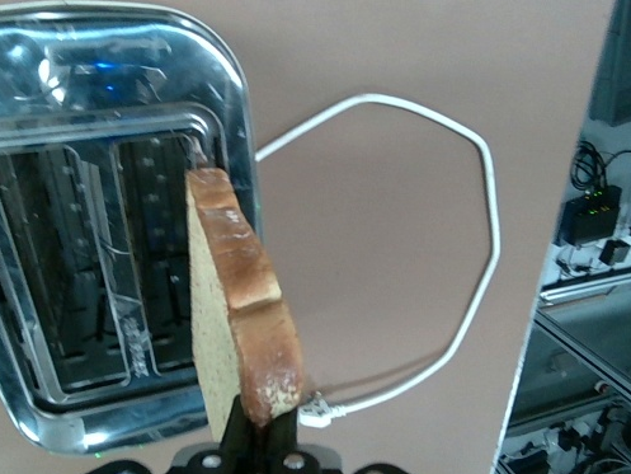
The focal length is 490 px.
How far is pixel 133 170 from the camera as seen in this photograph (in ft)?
0.777

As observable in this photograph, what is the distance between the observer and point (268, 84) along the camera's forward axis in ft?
1.375

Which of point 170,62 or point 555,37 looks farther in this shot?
point 555,37

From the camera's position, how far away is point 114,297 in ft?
0.835

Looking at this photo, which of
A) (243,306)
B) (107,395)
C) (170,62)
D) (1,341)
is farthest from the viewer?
(107,395)

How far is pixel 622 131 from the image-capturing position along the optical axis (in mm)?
1587

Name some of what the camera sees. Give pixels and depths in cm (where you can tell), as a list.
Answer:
- cream toaster (81,219)
- bread (240,308): 14.6 cm

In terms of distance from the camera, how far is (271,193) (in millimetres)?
460

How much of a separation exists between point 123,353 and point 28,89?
0.144 metres

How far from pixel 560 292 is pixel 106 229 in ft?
6.230

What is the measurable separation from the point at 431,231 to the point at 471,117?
0.126m

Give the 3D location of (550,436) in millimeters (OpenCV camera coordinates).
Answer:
(1068, 908, 2235)

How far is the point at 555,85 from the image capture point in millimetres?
525

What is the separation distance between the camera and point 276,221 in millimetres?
473

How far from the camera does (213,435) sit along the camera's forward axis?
0.206 metres

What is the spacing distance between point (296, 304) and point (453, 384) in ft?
0.929

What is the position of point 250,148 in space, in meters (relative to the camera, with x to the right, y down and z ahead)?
(-0.033, -0.045, 0.251)

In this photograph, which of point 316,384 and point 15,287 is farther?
point 316,384
